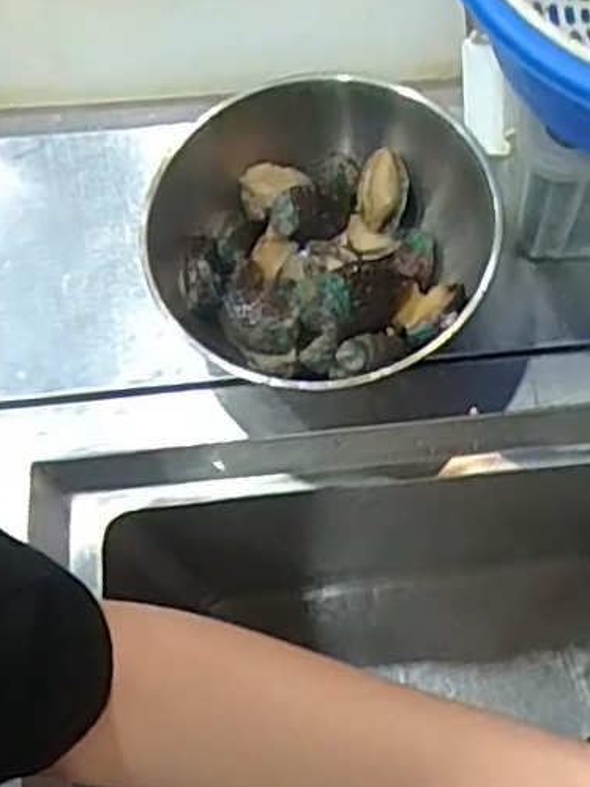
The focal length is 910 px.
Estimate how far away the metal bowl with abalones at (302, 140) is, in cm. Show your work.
Opposite edges: (141, 232), (504, 232)
Physical size ≈ 23.8 cm
Size in pixels = 504 − 141 = 363 px
Depth = focal length × physical size ÷ size in pixels = 910 × 23.8 ÷ 363 = 59.7 cm
